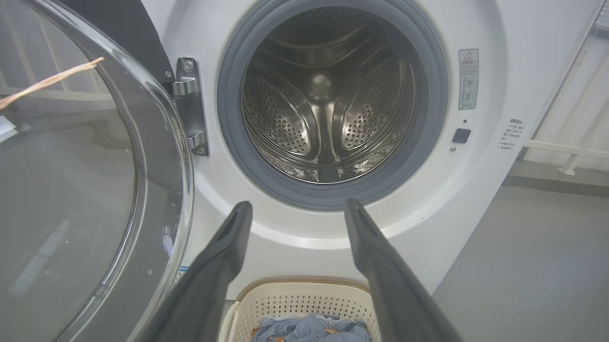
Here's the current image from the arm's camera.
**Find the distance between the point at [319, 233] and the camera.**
The depth is 44.5 cm.

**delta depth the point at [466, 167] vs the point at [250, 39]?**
8.1 cm.

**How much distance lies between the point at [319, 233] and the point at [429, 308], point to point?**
Just about 39.7 cm.

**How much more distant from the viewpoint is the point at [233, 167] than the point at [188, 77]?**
7.2 cm, approximately.

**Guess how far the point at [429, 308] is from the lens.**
Approximately 6.0 cm.

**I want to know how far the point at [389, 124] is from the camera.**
37.1 cm.

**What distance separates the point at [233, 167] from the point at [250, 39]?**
Straight line: 18.8 cm.

